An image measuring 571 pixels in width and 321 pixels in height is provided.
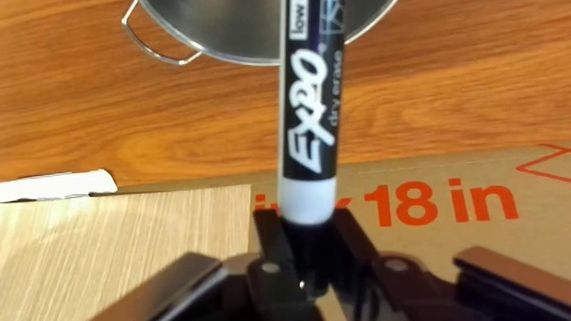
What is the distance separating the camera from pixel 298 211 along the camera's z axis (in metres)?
0.15

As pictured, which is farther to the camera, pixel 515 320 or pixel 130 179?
pixel 130 179

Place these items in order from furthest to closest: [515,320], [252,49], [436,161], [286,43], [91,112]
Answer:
1. [436,161]
2. [91,112]
3. [252,49]
4. [286,43]
5. [515,320]

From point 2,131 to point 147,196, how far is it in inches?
4.43

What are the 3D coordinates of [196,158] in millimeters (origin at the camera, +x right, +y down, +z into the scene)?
(-62, -2, 363)

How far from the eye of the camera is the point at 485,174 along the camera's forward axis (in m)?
0.35

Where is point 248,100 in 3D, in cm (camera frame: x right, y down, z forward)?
(-2.3, -3.6, 32.1)

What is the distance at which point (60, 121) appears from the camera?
13.32 inches

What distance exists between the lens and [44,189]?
15.63 inches

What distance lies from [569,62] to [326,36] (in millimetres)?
212

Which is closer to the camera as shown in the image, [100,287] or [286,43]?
[286,43]

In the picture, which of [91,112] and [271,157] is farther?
[271,157]

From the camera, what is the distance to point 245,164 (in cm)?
36.8

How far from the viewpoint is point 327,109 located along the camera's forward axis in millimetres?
142

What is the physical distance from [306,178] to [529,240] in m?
0.21

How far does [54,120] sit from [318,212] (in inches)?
9.81

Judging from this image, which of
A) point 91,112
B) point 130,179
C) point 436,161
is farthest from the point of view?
point 130,179

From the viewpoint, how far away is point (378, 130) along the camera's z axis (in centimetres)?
33.8

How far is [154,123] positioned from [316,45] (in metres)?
0.22

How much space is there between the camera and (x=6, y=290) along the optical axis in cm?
36.4

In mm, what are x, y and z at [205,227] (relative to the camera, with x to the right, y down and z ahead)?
(-56, 47, 364)

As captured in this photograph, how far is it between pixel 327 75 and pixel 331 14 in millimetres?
15

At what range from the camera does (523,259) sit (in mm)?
309
